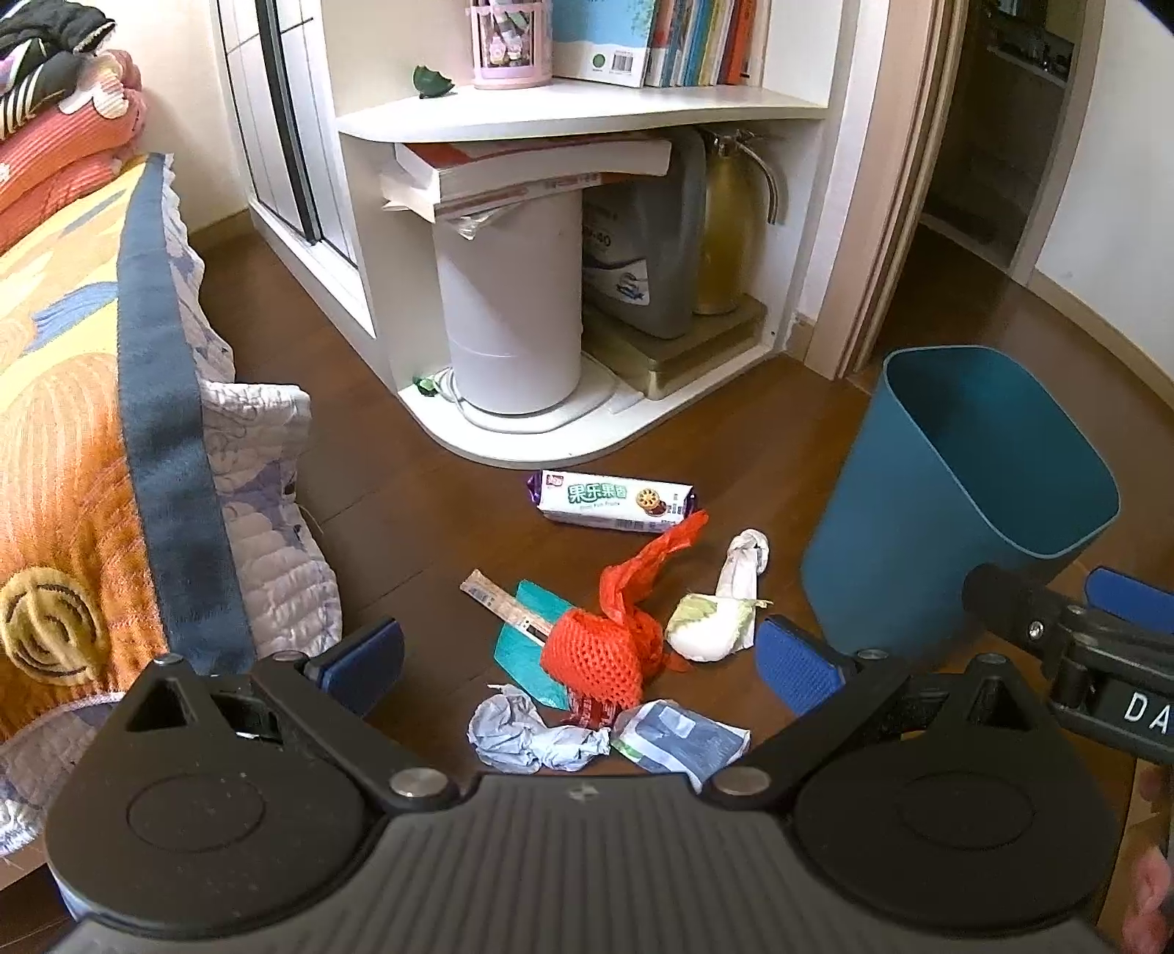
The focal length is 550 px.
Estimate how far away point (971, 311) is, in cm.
97.8
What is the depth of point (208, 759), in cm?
5.4
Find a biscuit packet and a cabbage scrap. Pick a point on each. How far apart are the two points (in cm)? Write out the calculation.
Biscuit packet: pixel (613, 500), depth ≈ 60.3 cm
Cabbage scrap: pixel (716, 624), depth ≈ 52.8 cm
Offset in the image plane ≈ 15.8 cm
Depth offset = 60.3 − 52.8 = 7.5 cm
Straight-line distance = √(offset in the image plane² + depth offset²) = √(15.8² + 7.5²) = 17.5 cm
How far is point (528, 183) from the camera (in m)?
0.470
